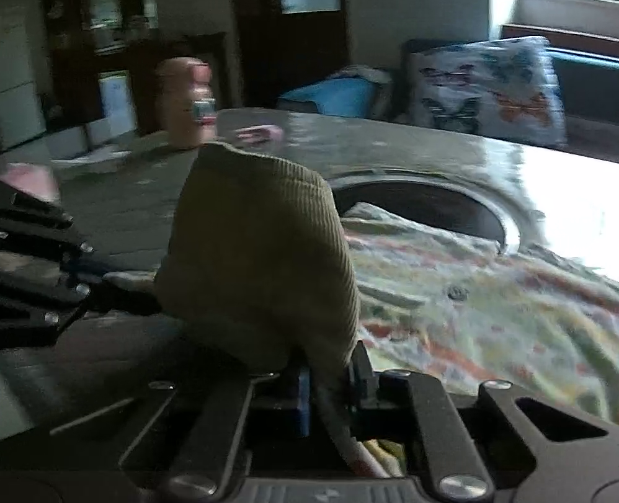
Range to the surface at column 418, row 16? -> 200 centimetres
Of the surface at column 459, row 82 and the surface at column 320, row 149, which one is farther from the camera? -> The surface at column 459, row 82
How far would I have to move to get from the surface at column 418, row 16 to the surface at column 459, row 82 in a straight line? -> 59 centimetres
the depth at the surface at column 187, row 355? -> 31 centimetres
In terms of distance from the camera, does the surface at column 351, row 31 exceed the surface at column 111, row 124? -> No
If you measured straight from the surface at column 320, row 149 to the surface at column 187, row 355 with a ruler, what would you get? -> 45 centimetres
